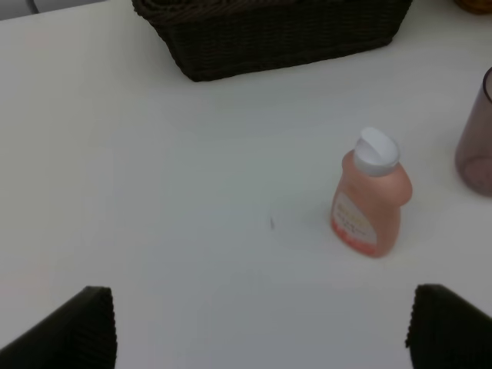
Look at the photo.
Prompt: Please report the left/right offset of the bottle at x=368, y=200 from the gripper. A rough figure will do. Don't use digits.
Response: Right: eight centimetres.

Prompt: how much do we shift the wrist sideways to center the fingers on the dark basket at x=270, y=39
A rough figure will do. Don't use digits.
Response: Right: two centimetres.

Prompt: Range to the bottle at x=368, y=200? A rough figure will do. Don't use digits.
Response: Thirty-two centimetres.

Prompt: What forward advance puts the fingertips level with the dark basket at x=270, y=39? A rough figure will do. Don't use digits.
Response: Thirty-eight centimetres.

